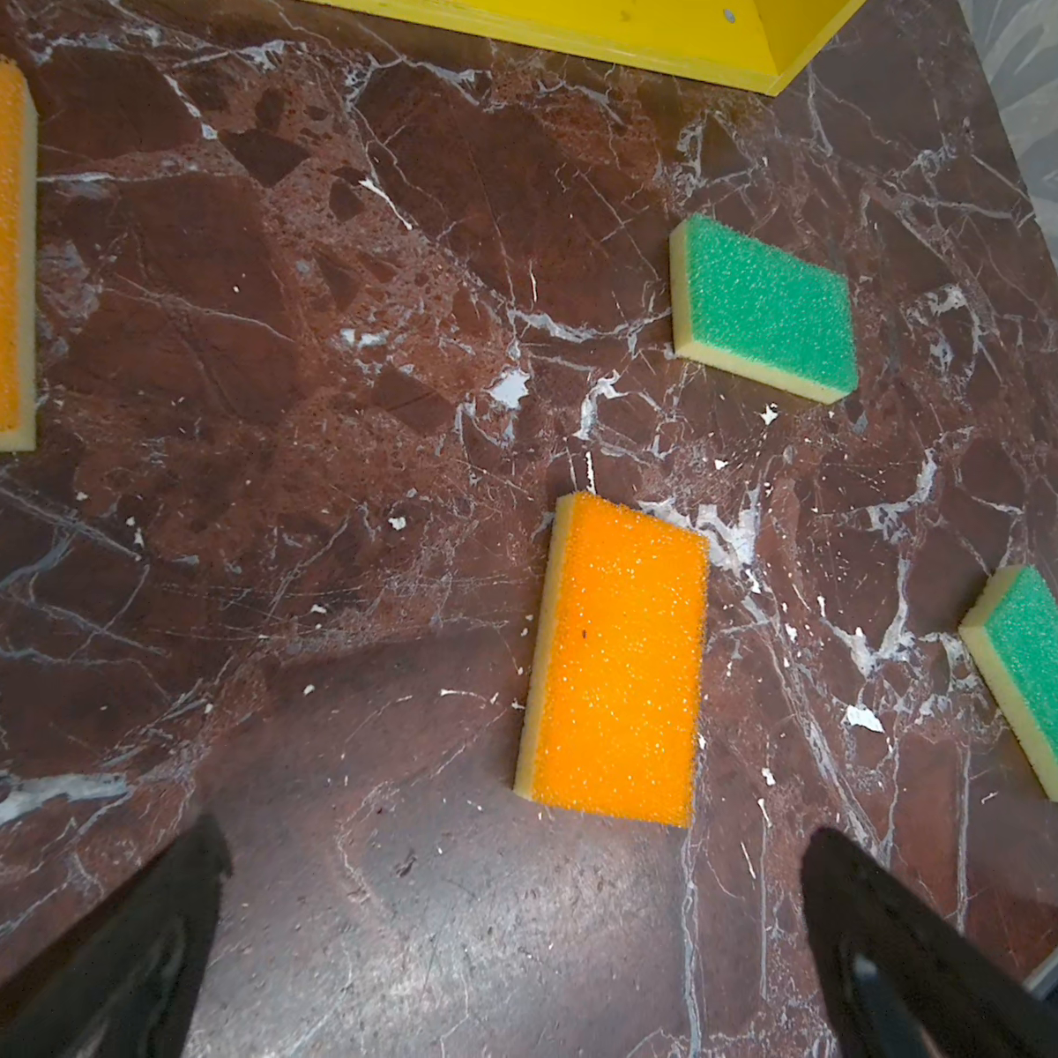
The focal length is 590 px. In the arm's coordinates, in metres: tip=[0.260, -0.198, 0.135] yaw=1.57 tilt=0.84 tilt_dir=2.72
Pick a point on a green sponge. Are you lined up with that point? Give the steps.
Green sponge: at (763, 321)
Spot straight below the gripper: (359, 780)
Error right in the picture ≈ 0.191 m
Error up in the picture ≈ 0.203 m
Picture right, in the arm's axes = (cos(yaw), sin(yaw)) = (cos(1.57), sin(1.57)) = (0.001, 1.000)
Picture up, in the arm's axes = (-sin(yaw), cos(yaw)) = (-1.000, 0.001)
Move = error right * picture right + error up * picture up = 0.191 * (0.001, 1.000) + 0.203 * (-1.000, 0.001) = (-0.203, 0.191) m
Target = tip + move = (0.260, -0.198) + (-0.203, 0.191) = (0.057, -0.007) m
Distance to move = sqrt((-0.203)^2 + 0.191^2) = 0.279 m
Lined up (within 0.02 m)? 0.279 >= 0.02, so no
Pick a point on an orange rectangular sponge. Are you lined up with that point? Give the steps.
Orange rectangular sponge: at (615, 670)
Spot straight below the gripper: (359, 780)
Error right in the picture ≈ 0.094 m
Error up in the picture ≈ 0.035 m
Picture right, in the arm's axes = (cos(yaw), sin(yaw)) = (cos(1.57), sin(1.57)) = (0.001, 1.000)
Picture up, in the arm's axes = (-sin(yaw), cos(yaw)) = (-1.000, 0.001)
Move = error right * picture right + error up * picture up = 0.094 * (0.001, 1.000) + 0.035 * (-1.000, 0.001) = (-0.035, 0.094) m
Target = tip + move = (0.260, -0.198) + (-0.035, 0.094) = (0.225, -0.104) m
Distance to move = sqrt((-0.035)^2 + 0.094^2) = 0.100 m
Lined up (within 0.02 m)? 0.100 >= 0.02, so no
